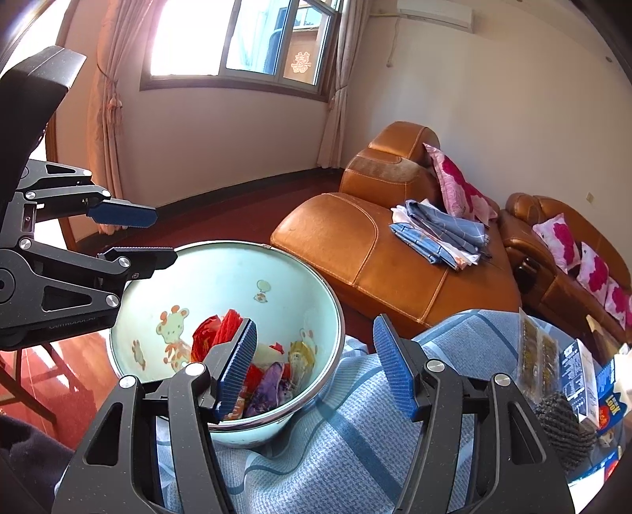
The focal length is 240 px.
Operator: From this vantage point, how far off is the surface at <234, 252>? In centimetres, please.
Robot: Looks like 28.5cm.
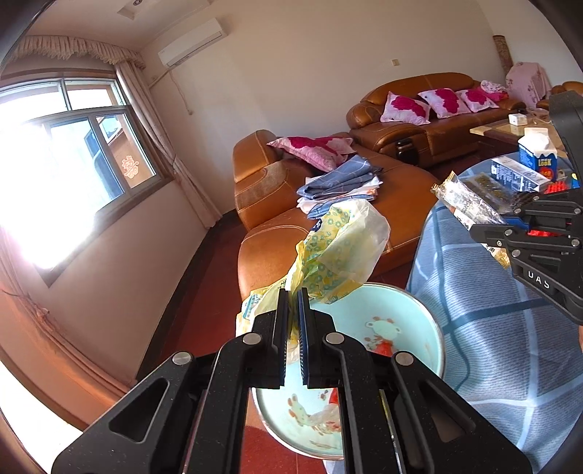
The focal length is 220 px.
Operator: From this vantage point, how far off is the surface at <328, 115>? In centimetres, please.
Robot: Looks like 225.3cm.
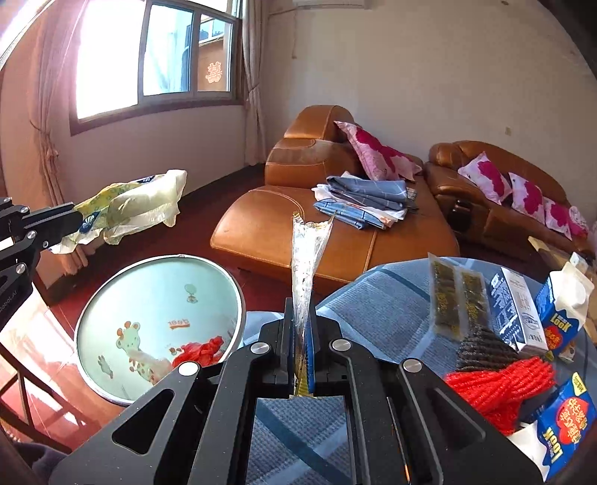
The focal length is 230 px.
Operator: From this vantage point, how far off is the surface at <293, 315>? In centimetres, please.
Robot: Looks like 10.4cm.
